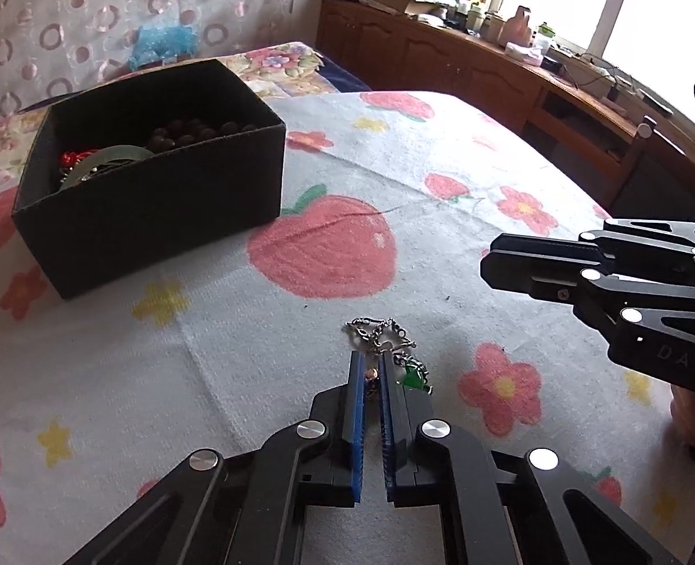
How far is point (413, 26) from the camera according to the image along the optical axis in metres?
1.243

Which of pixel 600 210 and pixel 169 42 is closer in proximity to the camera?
pixel 600 210

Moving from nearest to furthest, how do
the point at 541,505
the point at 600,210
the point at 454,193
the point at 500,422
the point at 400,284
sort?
1. the point at 541,505
2. the point at 500,422
3. the point at 400,284
4. the point at 454,193
5. the point at 600,210

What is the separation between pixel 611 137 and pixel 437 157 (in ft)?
3.676

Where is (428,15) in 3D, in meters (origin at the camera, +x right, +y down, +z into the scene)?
(0.365, -1.283, 1.259)

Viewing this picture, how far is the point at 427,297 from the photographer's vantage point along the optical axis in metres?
0.165

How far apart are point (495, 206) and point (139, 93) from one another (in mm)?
261

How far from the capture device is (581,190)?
283 millimetres

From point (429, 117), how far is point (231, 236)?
0.792ft

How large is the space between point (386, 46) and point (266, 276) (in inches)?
68.31

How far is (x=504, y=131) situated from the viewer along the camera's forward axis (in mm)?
328

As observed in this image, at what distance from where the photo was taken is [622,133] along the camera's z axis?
0.763 meters

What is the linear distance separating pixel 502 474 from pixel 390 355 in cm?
5.8

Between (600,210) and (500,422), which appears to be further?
(600,210)

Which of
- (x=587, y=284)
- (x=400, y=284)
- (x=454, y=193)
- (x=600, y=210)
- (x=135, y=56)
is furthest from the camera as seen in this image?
(x=135, y=56)

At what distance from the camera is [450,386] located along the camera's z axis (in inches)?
5.37

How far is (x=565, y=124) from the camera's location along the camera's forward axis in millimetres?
929

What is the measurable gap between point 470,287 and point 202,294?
132 mm

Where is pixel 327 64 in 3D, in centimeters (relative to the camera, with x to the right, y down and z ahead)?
(-9.0, -82.3, 112.1)

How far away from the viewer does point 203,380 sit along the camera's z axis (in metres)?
0.122

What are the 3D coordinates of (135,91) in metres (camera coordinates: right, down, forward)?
(-0.144, -0.125, 0.171)

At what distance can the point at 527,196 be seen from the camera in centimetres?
24.7

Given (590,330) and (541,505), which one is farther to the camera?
(590,330)
